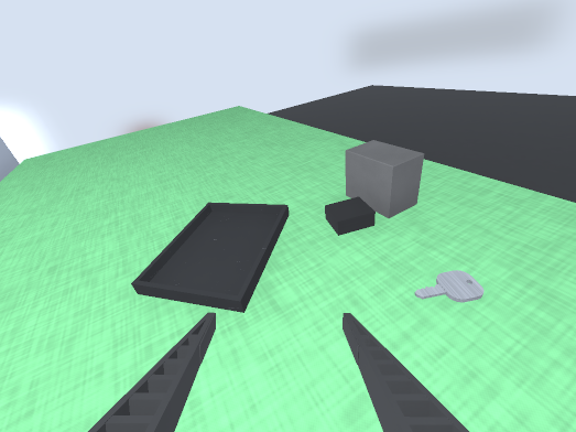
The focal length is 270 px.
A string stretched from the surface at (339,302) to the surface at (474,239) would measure 13.9 cm.
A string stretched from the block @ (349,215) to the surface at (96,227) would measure 33.1 cm.
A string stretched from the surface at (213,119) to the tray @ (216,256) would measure 68.7 cm.
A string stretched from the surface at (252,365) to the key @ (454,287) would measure 15.4 cm.
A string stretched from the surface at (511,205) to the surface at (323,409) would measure 27.0 cm.
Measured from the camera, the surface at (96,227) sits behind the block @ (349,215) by 8.1 cm.
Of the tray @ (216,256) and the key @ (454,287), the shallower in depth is the key.
